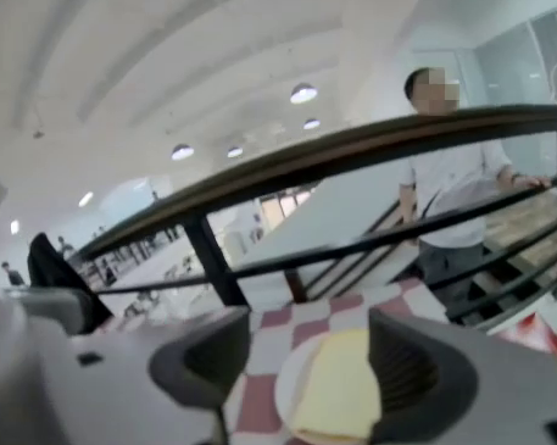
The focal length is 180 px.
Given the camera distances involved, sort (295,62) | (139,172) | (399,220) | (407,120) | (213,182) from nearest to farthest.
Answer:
(407,120)
(213,182)
(399,220)
(295,62)
(139,172)

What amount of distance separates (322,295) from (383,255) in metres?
0.89

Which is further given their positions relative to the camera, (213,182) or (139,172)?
(139,172)

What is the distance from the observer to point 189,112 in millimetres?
4636

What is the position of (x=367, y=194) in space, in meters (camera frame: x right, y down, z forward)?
(0.897, -0.288, 1.708)

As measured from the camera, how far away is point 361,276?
1.89 meters

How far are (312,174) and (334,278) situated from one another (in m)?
1.93

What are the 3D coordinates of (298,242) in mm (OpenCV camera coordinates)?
(227, 231, 2142)

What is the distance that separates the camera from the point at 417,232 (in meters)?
0.34

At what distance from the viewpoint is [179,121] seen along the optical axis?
4.83 metres

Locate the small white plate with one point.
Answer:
[289, 395]

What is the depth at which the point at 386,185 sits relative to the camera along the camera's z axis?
1612 millimetres

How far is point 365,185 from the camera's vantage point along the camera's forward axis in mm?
1700

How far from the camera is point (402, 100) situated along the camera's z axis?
1.96 meters

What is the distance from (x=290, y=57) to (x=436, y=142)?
502.1 cm

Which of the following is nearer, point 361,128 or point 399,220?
point 361,128

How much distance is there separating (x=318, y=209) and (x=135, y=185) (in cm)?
603.7

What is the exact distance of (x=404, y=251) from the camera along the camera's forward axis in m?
1.66
